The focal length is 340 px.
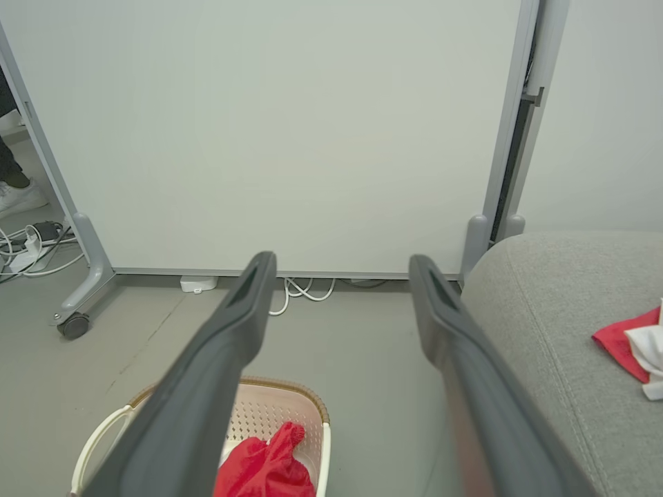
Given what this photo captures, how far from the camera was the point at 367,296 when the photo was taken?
89.3cm

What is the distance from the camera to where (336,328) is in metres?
0.80

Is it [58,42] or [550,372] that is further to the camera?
[58,42]

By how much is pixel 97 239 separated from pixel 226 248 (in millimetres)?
348

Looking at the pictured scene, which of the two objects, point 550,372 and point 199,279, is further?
point 199,279

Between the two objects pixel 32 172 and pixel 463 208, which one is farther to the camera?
pixel 32 172

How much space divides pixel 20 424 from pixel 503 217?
106.5 cm

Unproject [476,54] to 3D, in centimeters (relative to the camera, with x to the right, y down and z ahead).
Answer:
(25.5, -34.3, 57.2)

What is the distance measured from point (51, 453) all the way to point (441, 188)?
88.6 cm

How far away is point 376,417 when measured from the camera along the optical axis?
0.61 m

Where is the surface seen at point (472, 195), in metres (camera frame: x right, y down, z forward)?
(0.302, -0.114, 0.712)

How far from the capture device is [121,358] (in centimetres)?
76.1

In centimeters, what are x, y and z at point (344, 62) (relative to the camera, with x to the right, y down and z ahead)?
(2.3, -33.8, 60.4)

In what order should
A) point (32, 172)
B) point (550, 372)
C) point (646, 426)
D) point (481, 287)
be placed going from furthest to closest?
point (32, 172) → point (481, 287) → point (550, 372) → point (646, 426)

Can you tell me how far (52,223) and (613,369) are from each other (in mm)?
1615

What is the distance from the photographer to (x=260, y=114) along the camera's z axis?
0.67 m

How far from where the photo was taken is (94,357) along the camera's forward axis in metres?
0.77

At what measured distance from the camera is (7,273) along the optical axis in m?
1.07

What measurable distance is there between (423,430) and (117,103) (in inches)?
34.14

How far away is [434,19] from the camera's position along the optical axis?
0.55 meters

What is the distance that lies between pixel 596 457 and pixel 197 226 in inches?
32.36

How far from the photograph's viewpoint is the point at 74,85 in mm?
679

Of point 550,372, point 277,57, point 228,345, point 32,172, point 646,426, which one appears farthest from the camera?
point 32,172
